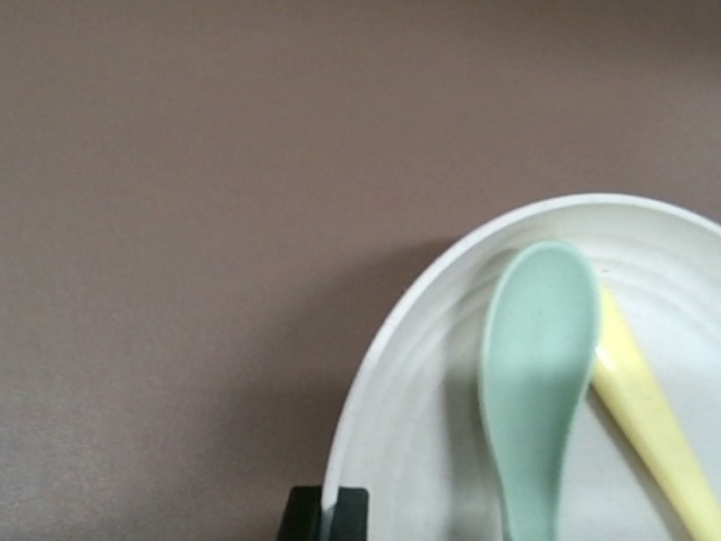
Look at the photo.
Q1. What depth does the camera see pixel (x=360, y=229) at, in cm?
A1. Maybe 23.3 centimetres.

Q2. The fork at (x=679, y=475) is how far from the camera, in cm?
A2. Its depth is about 19.6 centimetres.

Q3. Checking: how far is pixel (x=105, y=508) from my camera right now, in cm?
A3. 19.8 centimetres, roughly.

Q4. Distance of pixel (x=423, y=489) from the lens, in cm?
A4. It's about 17.3 centimetres away.

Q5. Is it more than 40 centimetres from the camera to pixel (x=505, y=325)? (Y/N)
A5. N.

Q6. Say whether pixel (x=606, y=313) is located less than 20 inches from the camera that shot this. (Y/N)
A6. Y.

